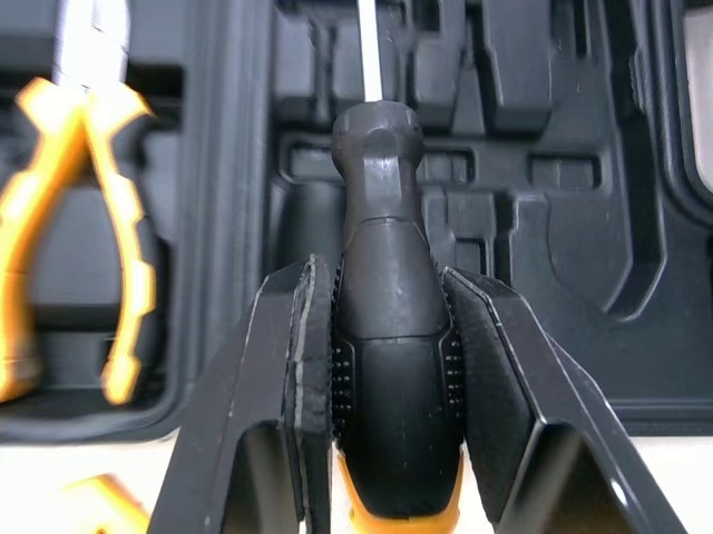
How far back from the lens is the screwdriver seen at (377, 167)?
The camera is separated from the screwdriver seen at (377, 167) by 0.096 m.
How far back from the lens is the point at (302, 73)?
The camera is separated from the point at (302, 73) by 0.144 m.
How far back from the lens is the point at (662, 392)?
The camera is separated from the point at (662, 392) by 0.134 m.
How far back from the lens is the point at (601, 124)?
The camera is separated from the point at (601, 124) by 0.150 m.
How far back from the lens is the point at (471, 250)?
The camera is separated from the point at (471, 250) by 0.143 m.
